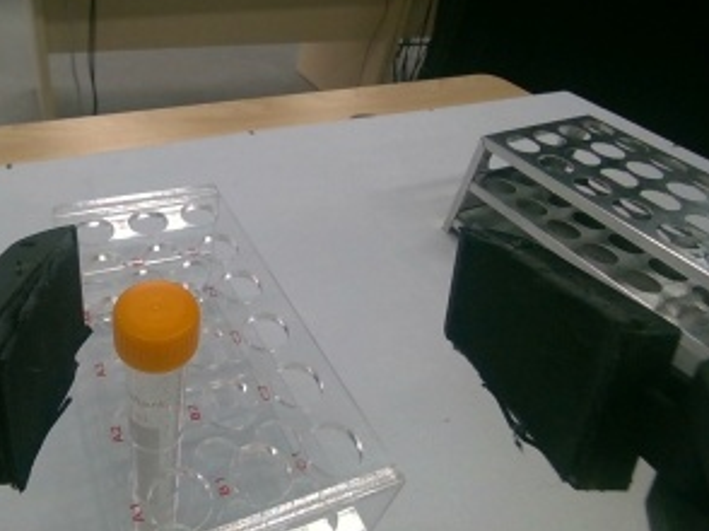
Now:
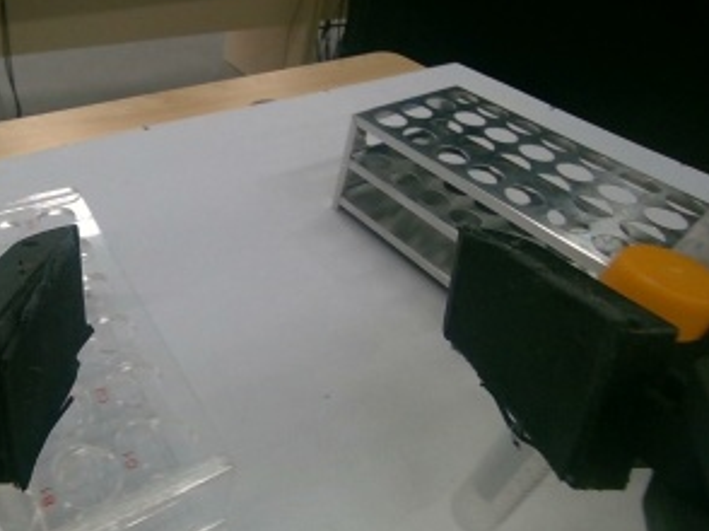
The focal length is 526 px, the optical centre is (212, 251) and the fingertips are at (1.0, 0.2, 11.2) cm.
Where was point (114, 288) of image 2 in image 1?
[262, 287]
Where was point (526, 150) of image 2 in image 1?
[675, 188]
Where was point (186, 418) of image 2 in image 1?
[350, 425]
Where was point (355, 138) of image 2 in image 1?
[480, 160]
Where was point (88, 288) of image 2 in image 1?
[216, 286]
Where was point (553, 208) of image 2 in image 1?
out of view
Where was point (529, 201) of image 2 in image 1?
[684, 242]
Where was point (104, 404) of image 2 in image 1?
[268, 402]
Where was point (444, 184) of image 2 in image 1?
[577, 215]
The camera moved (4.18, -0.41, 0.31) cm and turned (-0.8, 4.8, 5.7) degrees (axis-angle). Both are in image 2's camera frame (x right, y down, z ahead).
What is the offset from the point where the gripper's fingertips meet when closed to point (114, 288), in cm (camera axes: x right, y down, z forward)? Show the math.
Same point in image 1: (262, 287)
Lens distortion: small
Without the rotation = (262, 287) rotated by (0.8, -4.8, -5.7) degrees = (221, 277)
Disparity in x = 221 − 114 = 107 px
Pixels from centre = 221 − 212 = 9 px
Depth = (focal length × move right − pixels from centre × move ahead) ÷ disparity = (526 × 4.18 − 9 × 0.31) ÷ 107 = (2198.68 − 2.79) ÷ 107 = 2195.89 ÷ 107 = 20.5 cm
Right of the camera = (x − centre x) × depth ÷ focal length = (114 − 212) × 20.5 ÷ 526 = -3.8 cm
Down from the camera = (y − centre y) × depth ÷ focal length = (288 − 251) × 20.5 ÷ 526 = 1.4 cm
Offset = (right, down, depth) − fingertips = (-3.8, 1.4, 20.5) − (1.0, 0.2, 11.2) = (-4.8, 1.2, 9.3) cm
Between the fingers? no
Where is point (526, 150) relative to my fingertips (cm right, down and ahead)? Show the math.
Same point in image 1: (675, 188)
Lens distortion: small
Without the rotation = (675, 188) rotated by (0.8, -4.8, -5.7) degrees = (595, 144)
Disparity in x = 595 − 526 = 69 px
Pixels from centre = 595 − 212 = 383 px
Depth = (focal length × move right − pixels from centre × move ahead) ÷ disparity = (526 × 4.18 − 383 × 0.31) ÷ 69 = (2198.68 − 118.73) ÷ 69 = 2079.95 ÷ 69 = 30.1 cm
Right of the camera ≈ 18.2 cm
Down from the camera ≈ -5.8 cm
Offset = (right, down, depth) − fingertips = (18.2, -5.8, 30.1) − (1.0, 0.2, 11.2) = (17.2, -6.0, 18.9) cm
Between the fingers? no
